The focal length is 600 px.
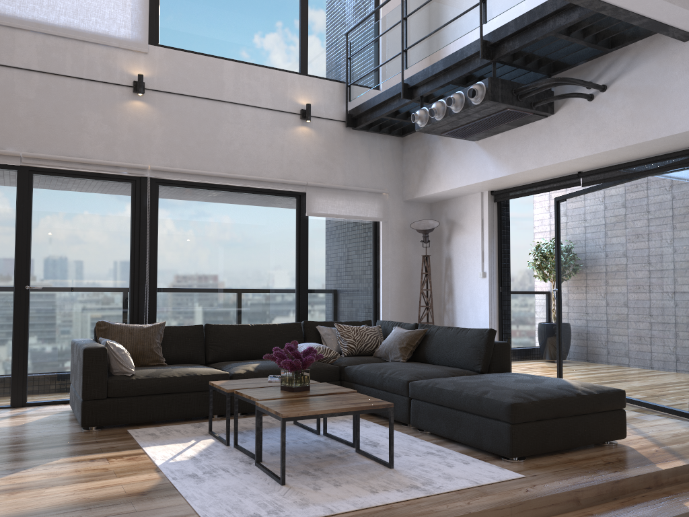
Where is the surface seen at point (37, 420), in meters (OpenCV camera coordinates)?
(-2.32, 1.15, 4.50)

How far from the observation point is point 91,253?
5.37 m

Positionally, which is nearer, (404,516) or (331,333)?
(404,516)

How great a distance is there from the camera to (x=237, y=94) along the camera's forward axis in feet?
19.7

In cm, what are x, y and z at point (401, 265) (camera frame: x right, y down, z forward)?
(66, -2, 690)

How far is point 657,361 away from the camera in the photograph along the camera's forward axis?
504cm

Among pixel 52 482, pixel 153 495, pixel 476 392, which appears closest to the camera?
pixel 153 495

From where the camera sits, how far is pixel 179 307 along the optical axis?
573 cm

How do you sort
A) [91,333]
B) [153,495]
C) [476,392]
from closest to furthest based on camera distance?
[153,495]
[476,392]
[91,333]

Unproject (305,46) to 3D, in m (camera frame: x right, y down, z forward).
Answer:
(-0.43, -2.39, 6.47)

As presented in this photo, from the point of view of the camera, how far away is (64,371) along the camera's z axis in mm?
5225

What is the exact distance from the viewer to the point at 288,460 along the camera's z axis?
11.1 feet

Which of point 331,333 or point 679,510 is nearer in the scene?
point 679,510

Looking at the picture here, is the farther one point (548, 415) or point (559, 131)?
point (559, 131)

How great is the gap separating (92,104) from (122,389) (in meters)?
2.68

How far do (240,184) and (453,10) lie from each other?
2555mm

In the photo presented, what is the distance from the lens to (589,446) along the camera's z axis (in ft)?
12.3

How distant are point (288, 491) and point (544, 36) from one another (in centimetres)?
351

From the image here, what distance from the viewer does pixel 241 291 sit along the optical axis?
238 inches

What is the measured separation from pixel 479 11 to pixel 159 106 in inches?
118

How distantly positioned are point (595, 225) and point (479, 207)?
1171 millimetres

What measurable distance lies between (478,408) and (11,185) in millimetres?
4224

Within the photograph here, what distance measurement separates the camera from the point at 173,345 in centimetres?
510
